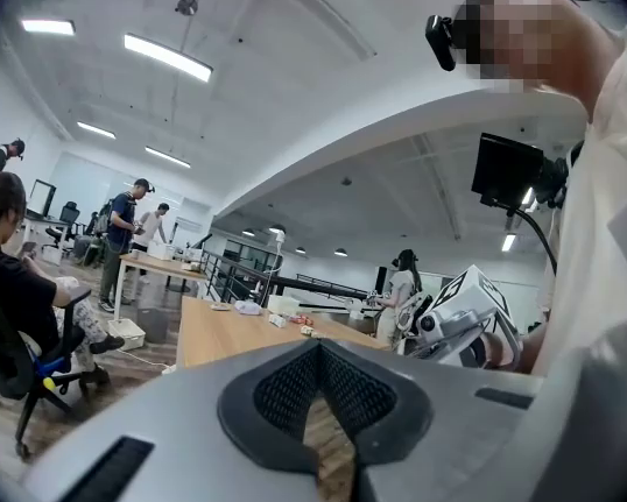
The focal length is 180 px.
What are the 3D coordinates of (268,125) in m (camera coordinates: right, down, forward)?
(-0.862, -2.404, 2.896)

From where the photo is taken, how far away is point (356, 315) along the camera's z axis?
1898 millimetres

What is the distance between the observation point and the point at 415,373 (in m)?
0.060

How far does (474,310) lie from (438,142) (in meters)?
3.029

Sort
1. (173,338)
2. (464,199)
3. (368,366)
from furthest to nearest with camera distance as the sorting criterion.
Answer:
(464,199)
(173,338)
(368,366)

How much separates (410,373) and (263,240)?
667.4 cm

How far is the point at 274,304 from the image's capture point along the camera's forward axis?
120.5 centimetres

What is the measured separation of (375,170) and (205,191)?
488.5 cm

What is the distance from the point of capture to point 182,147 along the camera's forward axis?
393.2 cm

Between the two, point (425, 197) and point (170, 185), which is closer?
point (425, 197)

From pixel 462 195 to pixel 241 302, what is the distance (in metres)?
4.263

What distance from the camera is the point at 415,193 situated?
3.443m

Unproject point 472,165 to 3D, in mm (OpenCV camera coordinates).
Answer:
(2639, -1431, 2148)

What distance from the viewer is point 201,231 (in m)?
4.995

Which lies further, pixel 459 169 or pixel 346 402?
pixel 459 169

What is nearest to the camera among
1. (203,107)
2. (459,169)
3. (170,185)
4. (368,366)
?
(368,366)

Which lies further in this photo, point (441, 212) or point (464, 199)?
point (441, 212)

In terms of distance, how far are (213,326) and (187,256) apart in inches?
126.40

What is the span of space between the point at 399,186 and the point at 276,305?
351.3cm

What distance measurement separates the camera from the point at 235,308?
1045 millimetres

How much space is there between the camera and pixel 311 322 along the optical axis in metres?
1.139

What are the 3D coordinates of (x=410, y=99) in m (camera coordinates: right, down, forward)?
(0.607, -0.960, 0.816)

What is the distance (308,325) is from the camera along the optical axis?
112.8 centimetres
